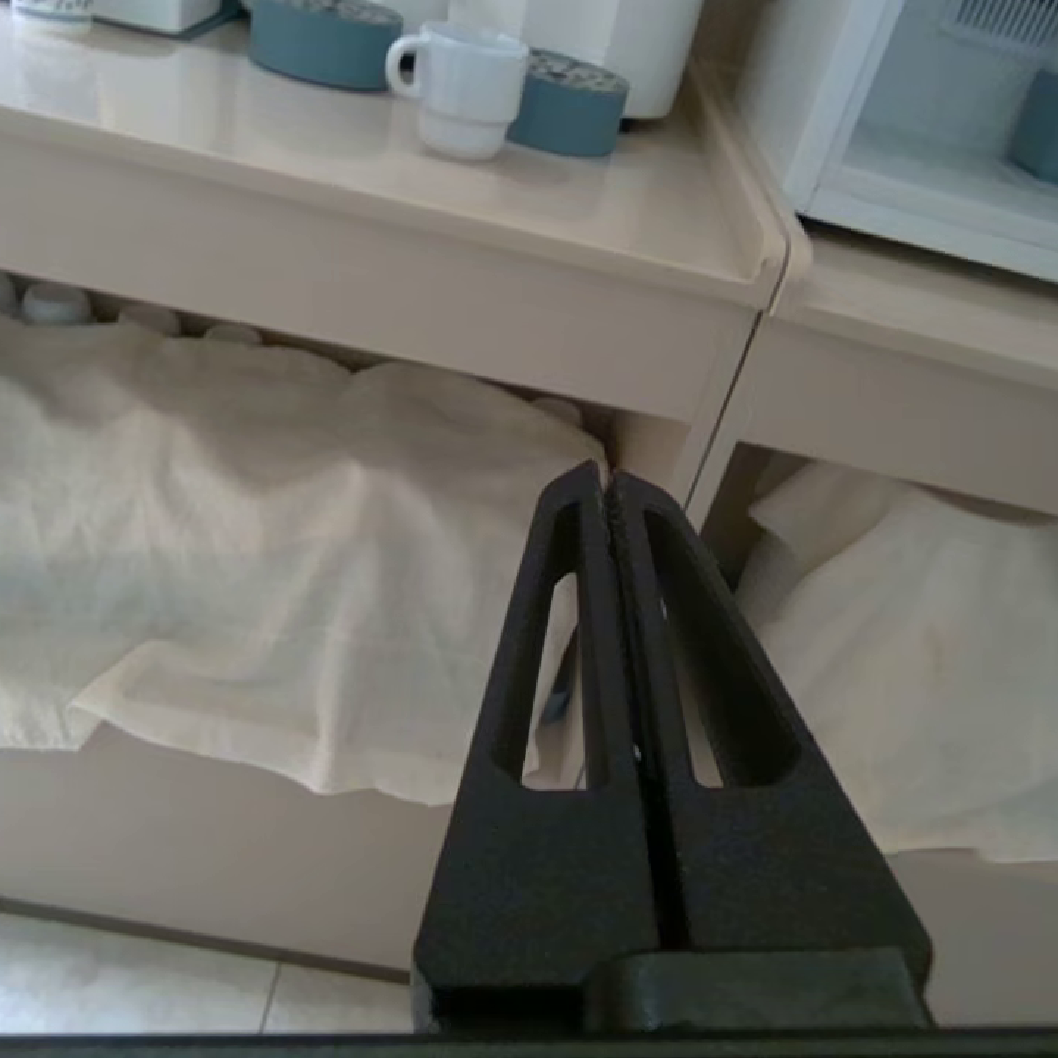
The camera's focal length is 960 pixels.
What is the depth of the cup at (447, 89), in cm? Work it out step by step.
Physical span ≈ 8.7 cm
Edges: (388, 80), (519, 101)
Span in pixels = sqrt((519 - 388)^2 + (101 - 80)^2) = 133 px
Depth = focal length * physical span / span in pixels = 960 * 8.7 / 133 = 62.8 cm
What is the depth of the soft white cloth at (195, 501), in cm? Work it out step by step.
Physical span ≈ 36.9 cm
Edges: (157, 740), (221, 343)
Span in pixels = sqrt((221 - 157)^2 + (740 - 343)^2) = 402 px
Depth = focal length * physical span / span in pixels = 960 * 36.9 / 402 = 88.1 cm
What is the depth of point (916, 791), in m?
0.904
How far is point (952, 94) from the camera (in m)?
0.826
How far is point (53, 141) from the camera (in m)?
0.557
